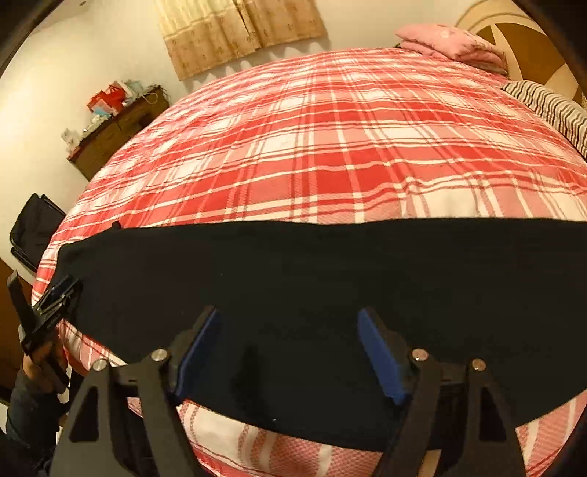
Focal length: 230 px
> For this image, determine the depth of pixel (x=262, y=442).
10.4cm
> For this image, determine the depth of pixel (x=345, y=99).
32.6cm
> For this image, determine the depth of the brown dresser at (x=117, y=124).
136.8cm
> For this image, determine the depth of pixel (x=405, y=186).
16.2cm
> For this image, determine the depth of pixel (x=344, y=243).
14.9cm
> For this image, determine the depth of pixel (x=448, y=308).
10.1cm
